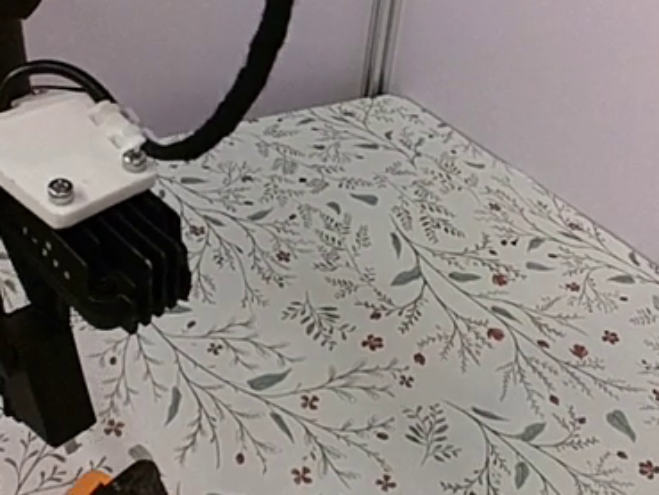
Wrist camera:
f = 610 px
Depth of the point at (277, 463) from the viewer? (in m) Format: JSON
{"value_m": 0.388}

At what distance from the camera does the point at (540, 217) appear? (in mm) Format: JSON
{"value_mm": 648}

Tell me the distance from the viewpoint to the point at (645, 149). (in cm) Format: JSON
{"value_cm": 55.9}

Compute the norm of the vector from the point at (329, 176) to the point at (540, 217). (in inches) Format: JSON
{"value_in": 9.5}

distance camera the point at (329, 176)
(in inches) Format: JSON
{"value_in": 26.9}

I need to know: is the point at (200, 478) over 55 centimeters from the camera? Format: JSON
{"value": false}

